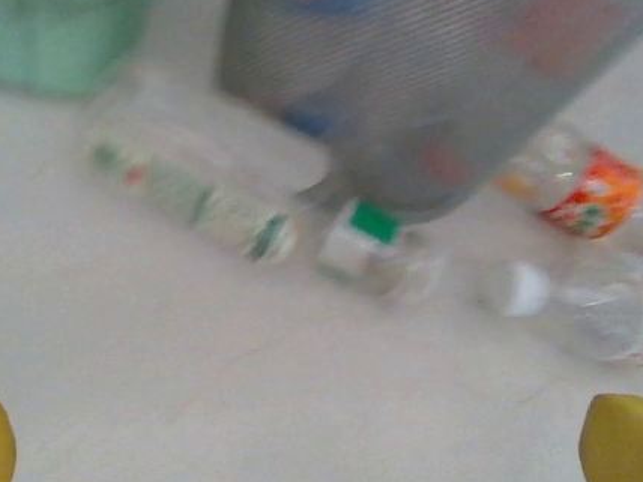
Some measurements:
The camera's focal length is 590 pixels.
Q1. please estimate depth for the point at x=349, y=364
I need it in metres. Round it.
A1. The camera is 0.32 m from the point at x=349, y=364.

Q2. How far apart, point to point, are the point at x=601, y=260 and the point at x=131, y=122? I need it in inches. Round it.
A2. roughly 11 in

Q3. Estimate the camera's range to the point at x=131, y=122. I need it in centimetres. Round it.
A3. The point at x=131, y=122 sits about 29 cm away.

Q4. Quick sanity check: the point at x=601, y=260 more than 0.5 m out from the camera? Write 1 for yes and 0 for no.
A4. 0

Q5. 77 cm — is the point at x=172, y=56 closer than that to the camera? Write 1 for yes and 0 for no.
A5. 1

